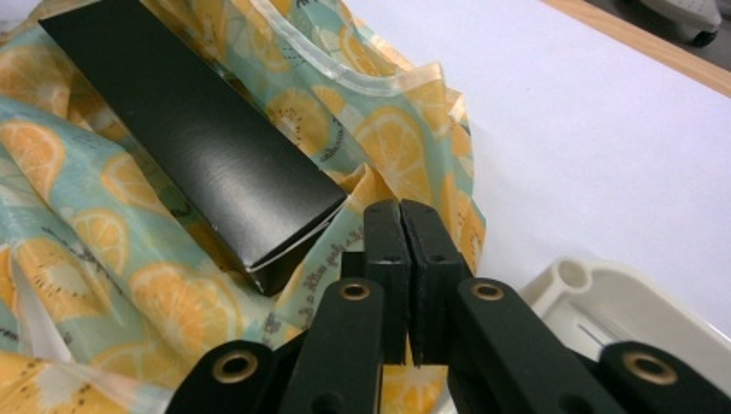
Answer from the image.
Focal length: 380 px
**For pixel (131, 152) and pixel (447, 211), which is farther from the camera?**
pixel (131, 152)

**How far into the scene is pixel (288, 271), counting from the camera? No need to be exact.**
approx. 143 millimeters

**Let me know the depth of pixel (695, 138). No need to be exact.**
approx. 258 millimeters

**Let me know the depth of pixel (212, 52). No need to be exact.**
approx. 228 millimeters

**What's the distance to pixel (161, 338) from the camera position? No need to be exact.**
approx. 143 millimeters

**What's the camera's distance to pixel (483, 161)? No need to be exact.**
approx. 233 millimeters

